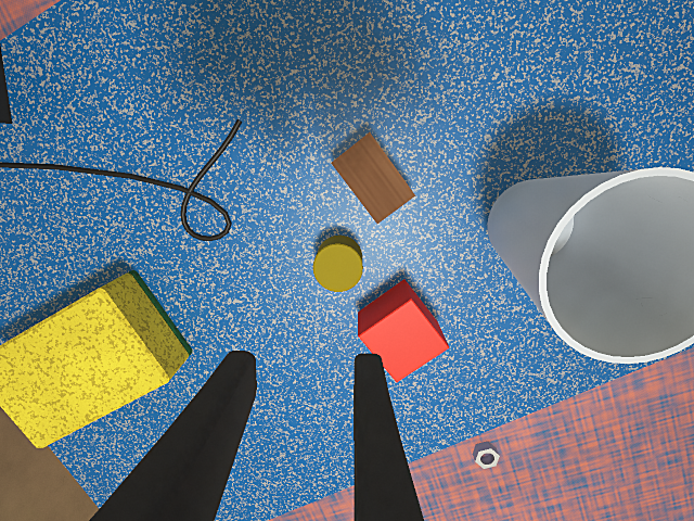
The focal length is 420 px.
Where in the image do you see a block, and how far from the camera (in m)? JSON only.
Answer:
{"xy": [373, 178], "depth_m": 0.243}

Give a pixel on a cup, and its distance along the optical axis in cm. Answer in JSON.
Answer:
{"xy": [605, 258], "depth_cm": 23.3}

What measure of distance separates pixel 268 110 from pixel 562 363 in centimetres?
26.4

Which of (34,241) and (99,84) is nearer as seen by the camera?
(99,84)

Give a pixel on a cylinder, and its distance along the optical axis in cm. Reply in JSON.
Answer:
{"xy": [338, 264], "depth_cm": 25.3}

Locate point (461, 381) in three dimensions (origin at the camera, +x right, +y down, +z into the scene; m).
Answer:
(0.083, 0.088, 0.302)

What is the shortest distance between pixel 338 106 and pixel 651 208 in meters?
0.17

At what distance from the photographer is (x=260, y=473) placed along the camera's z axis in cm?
32.8

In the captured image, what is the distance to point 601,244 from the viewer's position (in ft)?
0.79

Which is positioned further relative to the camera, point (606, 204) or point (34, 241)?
point (34, 241)

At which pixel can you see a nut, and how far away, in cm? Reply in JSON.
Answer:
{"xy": [487, 459], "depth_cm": 31.5}

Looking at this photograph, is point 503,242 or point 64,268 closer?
point 503,242

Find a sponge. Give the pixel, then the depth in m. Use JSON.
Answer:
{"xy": [89, 359], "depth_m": 0.259}

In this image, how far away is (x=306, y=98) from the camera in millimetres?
254

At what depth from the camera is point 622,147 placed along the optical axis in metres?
0.26

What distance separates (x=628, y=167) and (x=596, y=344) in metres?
0.14

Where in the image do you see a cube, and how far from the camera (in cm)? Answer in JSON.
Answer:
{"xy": [400, 331], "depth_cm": 25.0}

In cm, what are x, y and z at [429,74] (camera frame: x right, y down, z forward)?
(5.0, -11.1, 24.9)

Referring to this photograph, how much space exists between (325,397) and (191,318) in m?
0.11

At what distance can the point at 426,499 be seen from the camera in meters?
0.33

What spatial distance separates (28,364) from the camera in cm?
26.1

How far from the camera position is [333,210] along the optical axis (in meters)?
0.27

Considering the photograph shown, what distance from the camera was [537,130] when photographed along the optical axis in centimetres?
25.5
